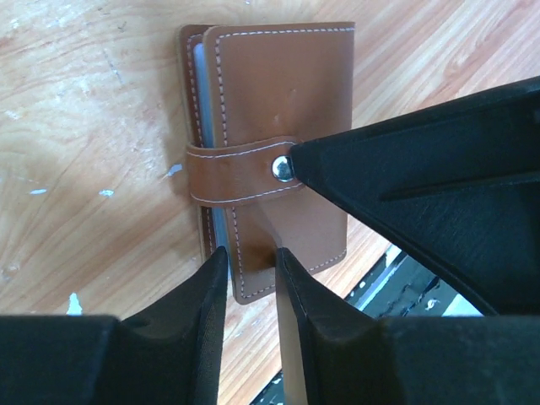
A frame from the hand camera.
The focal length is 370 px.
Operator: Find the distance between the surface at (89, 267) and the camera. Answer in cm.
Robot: around 12.9 cm
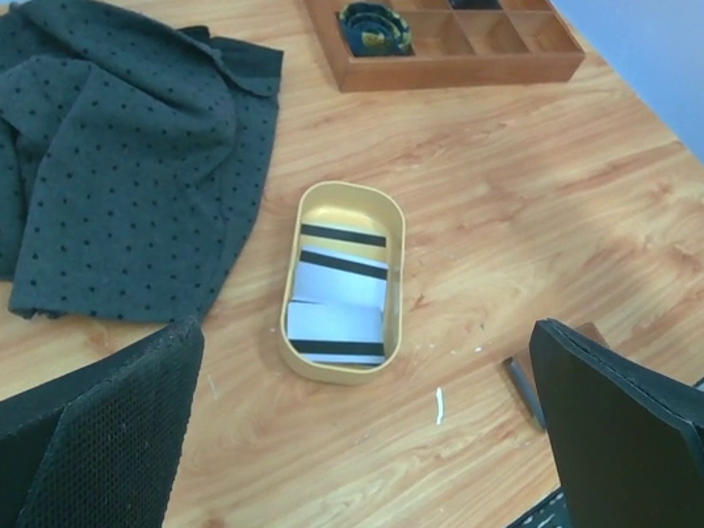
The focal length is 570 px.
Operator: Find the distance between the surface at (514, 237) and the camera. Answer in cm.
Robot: around 62.2 cm
